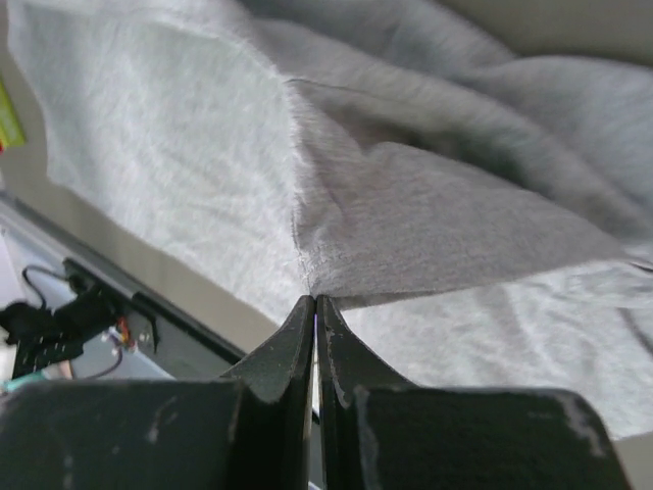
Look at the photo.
pixel <471, 206> depth estimate ... 21.2 cm.
pixel <530, 125> distance to camera ... 20.6 cm.
pixel <393, 54> camera distance ... 22.7 cm.
